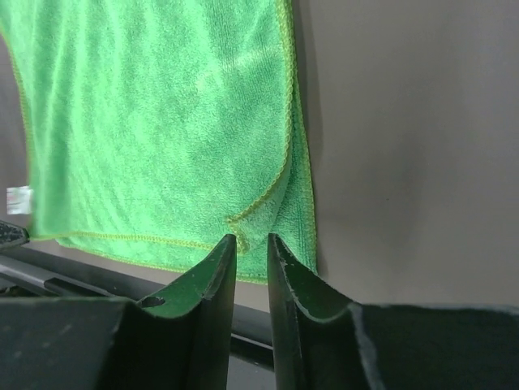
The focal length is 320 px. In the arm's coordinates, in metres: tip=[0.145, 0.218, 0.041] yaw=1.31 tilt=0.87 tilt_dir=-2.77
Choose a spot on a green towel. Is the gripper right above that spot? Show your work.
Green towel: at (166, 138)
Going straight down, the gripper lands at: (283, 226)
Error right in the picture ≈ -0.088 m
Error up in the picture ≈ 0.045 m
Picture right, in the arm's axes = (cos(yaw), sin(yaw)) = (cos(1.31), sin(1.31)) = (0.258, 0.966)
Picture up, in the arm's axes = (-sin(yaw), cos(yaw)) = (-0.966, 0.258)
Move = error right · picture right + error up · picture up = -0.088 · (0.258, 0.966) + 0.045 · (-0.966, 0.258) = (-0.066, -0.073) m
New position = tip + move = (0.145, 0.218) + (-0.066, -0.073) = (0.079, 0.145) m
Length of the move = √((-0.066)² + (-0.073)²) = 0.098 m
Lined up (within 0.02 m)? 0.098 ≥ 0.02, so no
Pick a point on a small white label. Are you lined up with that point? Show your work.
Small white label: at (19, 195)
Going straight down, the gripper lands at: (283, 226)
Error right in the picture ≈ -0.358 m
Error up in the picture ≈ -0.027 m (measured in the arm's xy plane; from this camera angle, the point appears above the landing spot)
Picture right, in the arm's axes = (cos(yaw), sin(yaw)) = (cos(1.31), sin(1.31)) = (0.258, 0.966)
Picture up, in the arm's axes = (-sin(yaw), cos(yaw)) = (-0.966, 0.258)
Move = error right · picture right + error up · picture up = -0.358 · (0.258, 0.966) + (-0.027) · (-0.966, 0.258) = (-0.066, -0.353) m
New position = tip + move = (0.145, 0.218) + (-0.066, -0.353) = (0.079, -0.135) m
Length of the move = √((-0.066)² + (-0.353)²) = 0.359 m
Lined up (within 0.02 m)? 0.359 ≥ 0.02, so no
